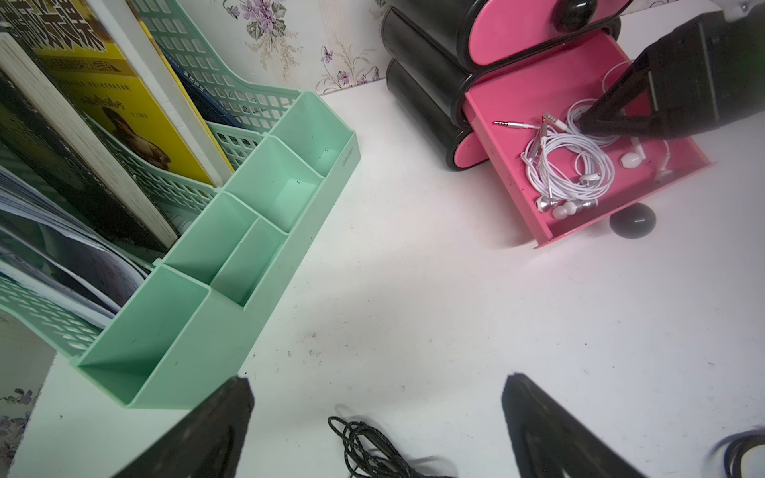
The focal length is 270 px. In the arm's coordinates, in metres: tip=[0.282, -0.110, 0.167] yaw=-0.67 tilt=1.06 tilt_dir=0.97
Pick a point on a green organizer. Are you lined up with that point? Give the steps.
Green organizer: pixel (176, 342)
Spot straight below the gripper: (400, 411)
Gap right in the picture ≈ -0.151 m
Gap up in the picture ≈ 0.036 m
Picture right, in the arm's axes = (cos(yaw), sin(yaw)) = (cos(-0.67), sin(-0.67)) = (0.784, -0.621)
Picture up, in the arm's axes = (-sin(yaw), cos(yaw)) = (0.621, 0.784)
Move = gap right × picture right + gap up × picture up = -0.151 × (0.784, -0.621) + 0.036 × (0.621, 0.784) = (-0.096, 0.122) m
Target = tip + move = (0.282, -0.110) + (-0.096, 0.122) = (0.186, 0.012) m
Length of the move = √((-0.096)² + 0.122²) = 0.155 m
Lined up (within 0.02 m)? 0.155 ≥ 0.02, so no
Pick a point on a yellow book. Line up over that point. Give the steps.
Yellow book: pixel (73, 38)
Spot straight below the gripper: (400, 411)
Gap right in the picture ≈ -0.264 m
Gap up in the picture ≈ 0.255 m
Picture right, in the arm's axes = (cos(yaw), sin(yaw)) = (cos(-0.67), sin(-0.67)) = (0.784, -0.621)
Picture up, in the arm's axes = (-sin(yaw), cos(yaw)) = (0.621, 0.784)
Move = gap right × picture right + gap up × picture up = -0.264 × (0.784, -0.621) + 0.255 × (0.621, 0.784) = (-0.049, 0.364) m
Target = tip + move = (0.282, -0.110) + (-0.049, 0.364) = (0.233, 0.254) m
Length of the move = √((-0.049)² + 0.364²) = 0.367 m
Already lined up (within 0.02 m)? 0.367 ≥ 0.02, so no
